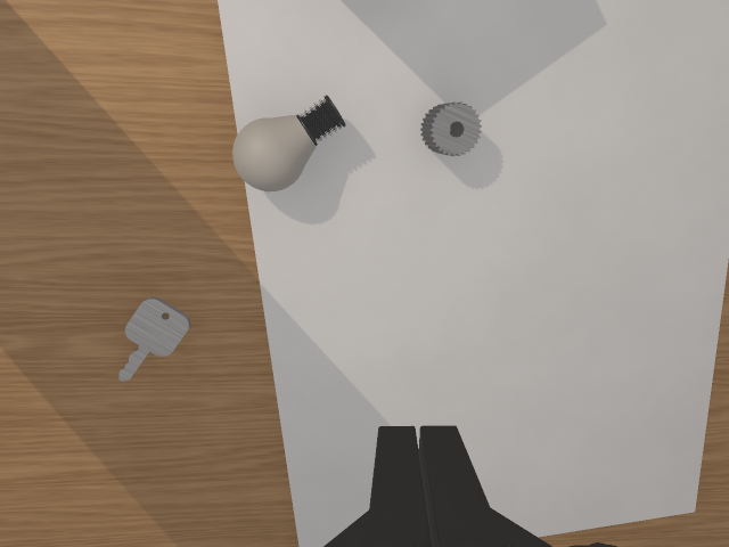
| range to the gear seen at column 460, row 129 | 0.242 meters |
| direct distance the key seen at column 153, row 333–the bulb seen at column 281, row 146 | 0.126 meters |
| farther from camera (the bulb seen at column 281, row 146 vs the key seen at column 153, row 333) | the key |
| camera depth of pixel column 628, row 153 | 0.272 meters |
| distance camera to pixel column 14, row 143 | 0.240 meters |
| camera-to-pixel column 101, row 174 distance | 0.248 meters |
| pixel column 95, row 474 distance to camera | 0.293 meters |
